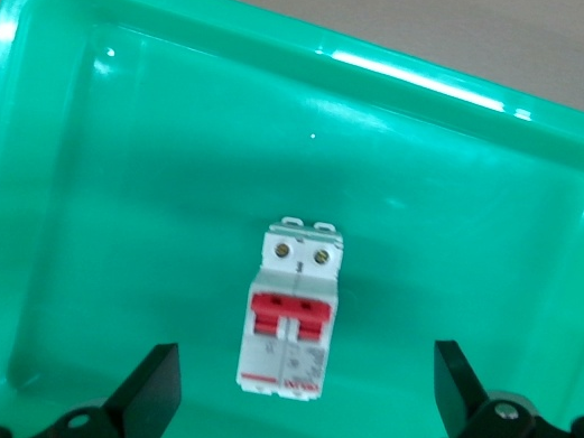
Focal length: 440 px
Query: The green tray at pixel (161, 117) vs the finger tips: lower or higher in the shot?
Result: higher
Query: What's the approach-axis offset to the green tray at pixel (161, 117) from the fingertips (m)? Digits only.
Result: 0.075
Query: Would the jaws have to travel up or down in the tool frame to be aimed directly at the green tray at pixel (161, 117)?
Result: up
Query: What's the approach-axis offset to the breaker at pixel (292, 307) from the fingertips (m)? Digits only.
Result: 0.008
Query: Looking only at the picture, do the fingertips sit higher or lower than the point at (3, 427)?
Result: higher
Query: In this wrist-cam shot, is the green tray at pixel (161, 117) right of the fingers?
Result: no
